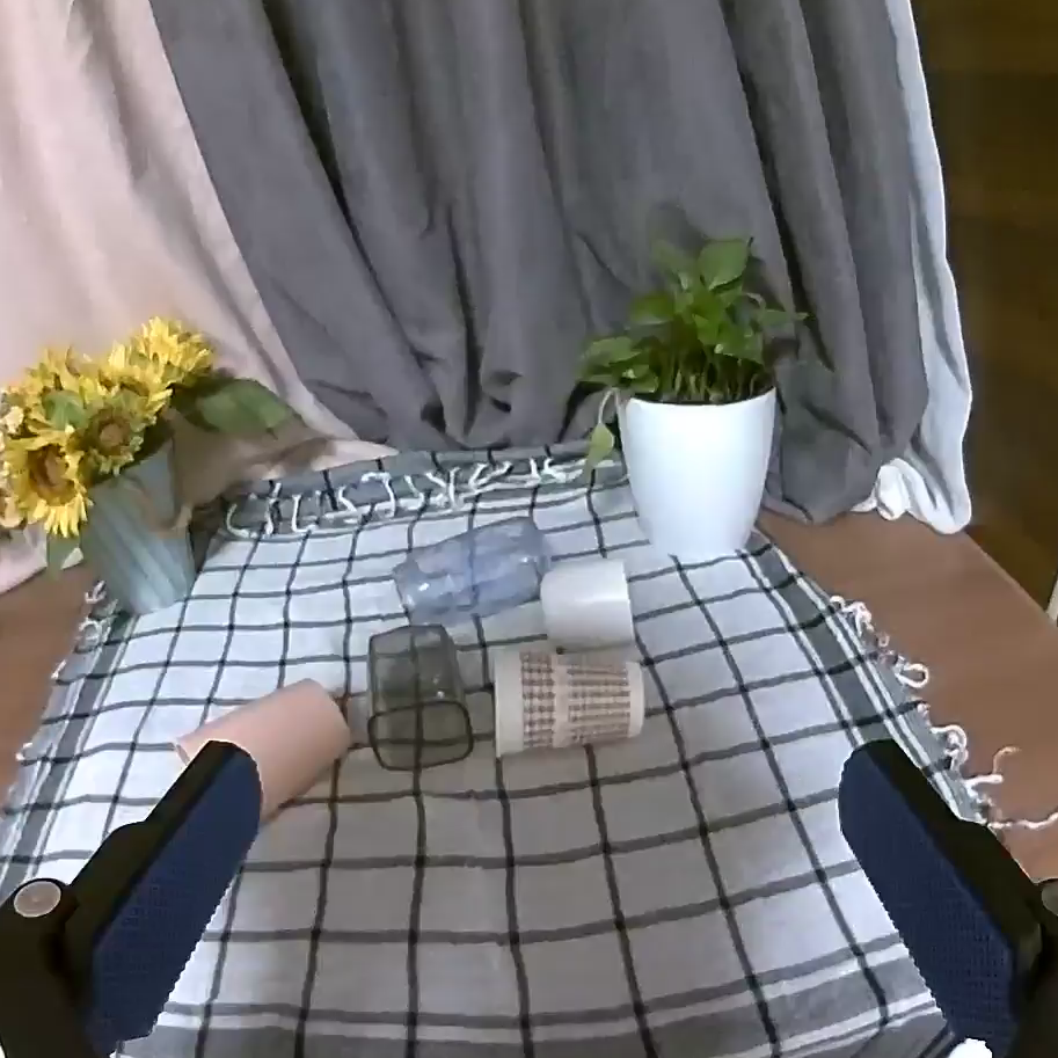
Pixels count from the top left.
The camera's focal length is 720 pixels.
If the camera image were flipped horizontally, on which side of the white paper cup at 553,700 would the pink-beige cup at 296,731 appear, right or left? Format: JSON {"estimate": "right"}
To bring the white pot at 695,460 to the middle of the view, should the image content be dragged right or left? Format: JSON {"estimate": "left"}
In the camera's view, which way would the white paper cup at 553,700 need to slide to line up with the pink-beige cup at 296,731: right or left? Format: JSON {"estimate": "left"}
